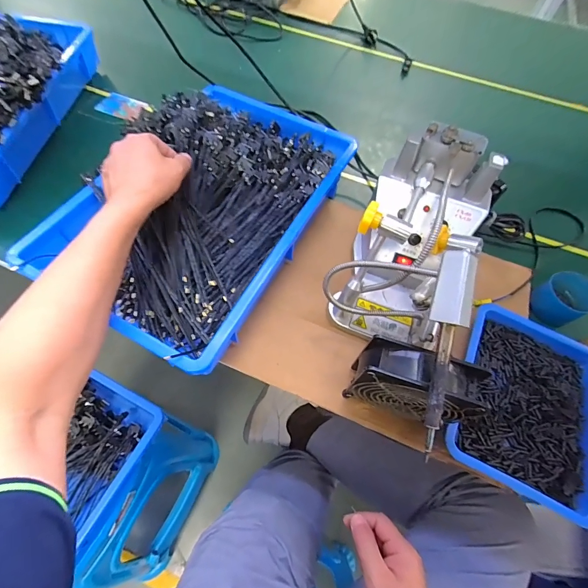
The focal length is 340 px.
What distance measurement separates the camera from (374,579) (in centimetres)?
36.9

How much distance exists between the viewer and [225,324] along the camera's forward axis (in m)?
0.385

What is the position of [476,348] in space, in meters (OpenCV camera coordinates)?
(0.240, 0.071, 0.452)

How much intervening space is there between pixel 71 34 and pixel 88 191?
0.464 meters

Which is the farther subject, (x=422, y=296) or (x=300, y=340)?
(x=300, y=340)

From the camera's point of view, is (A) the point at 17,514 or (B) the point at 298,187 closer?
(A) the point at 17,514

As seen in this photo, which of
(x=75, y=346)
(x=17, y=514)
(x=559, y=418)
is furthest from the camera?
(x=559, y=418)

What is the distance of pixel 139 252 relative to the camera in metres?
0.454

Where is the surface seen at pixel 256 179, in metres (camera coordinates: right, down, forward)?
(-0.057, -0.172, 0.507)

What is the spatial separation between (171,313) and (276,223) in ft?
0.626

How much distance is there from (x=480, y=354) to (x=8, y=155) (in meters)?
0.745

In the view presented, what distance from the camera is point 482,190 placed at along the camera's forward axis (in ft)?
1.413

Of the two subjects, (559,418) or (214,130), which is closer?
(559,418)

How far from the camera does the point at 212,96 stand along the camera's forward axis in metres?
0.585

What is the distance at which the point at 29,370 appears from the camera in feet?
0.859

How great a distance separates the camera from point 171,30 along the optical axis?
939 millimetres

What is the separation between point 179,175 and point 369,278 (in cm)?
28.6

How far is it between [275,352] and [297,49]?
756 mm

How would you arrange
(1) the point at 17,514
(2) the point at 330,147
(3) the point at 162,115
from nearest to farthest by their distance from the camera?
(1) the point at 17,514 < (3) the point at 162,115 < (2) the point at 330,147

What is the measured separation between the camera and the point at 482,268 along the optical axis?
1.783 feet

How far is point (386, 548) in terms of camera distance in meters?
0.394

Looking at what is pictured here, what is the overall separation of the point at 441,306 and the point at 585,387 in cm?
29.5

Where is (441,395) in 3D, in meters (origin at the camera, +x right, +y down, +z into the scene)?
(0.130, 0.089, 0.303)
